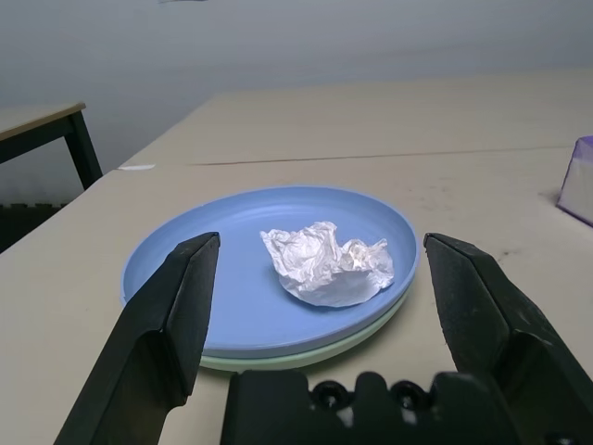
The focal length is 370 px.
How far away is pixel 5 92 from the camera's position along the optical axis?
1466 millimetres

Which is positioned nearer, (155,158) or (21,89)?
(155,158)

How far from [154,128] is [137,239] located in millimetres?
1247

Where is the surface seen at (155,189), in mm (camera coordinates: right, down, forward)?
(-173, -41, 446)

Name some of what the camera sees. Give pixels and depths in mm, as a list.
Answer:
- stacked plates [243,311]: 227 mm
- tissue [325,263]: 201 mm

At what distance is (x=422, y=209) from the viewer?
0.35 m

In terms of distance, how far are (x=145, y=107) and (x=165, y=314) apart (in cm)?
150.9

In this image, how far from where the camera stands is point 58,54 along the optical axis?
4.435 feet

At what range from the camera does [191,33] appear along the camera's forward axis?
123.4cm

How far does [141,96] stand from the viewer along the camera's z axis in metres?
1.38

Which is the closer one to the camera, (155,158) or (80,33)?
(155,158)

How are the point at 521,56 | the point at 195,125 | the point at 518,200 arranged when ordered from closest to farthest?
the point at 518,200
the point at 195,125
the point at 521,56

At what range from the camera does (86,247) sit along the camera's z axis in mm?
337

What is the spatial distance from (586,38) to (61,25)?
1.73m

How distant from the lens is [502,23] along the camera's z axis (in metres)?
1.07

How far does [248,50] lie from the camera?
4.018 ft

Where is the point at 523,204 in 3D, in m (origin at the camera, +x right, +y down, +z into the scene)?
(0.213, -0.017, 0.335)

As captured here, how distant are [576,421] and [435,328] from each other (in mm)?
158
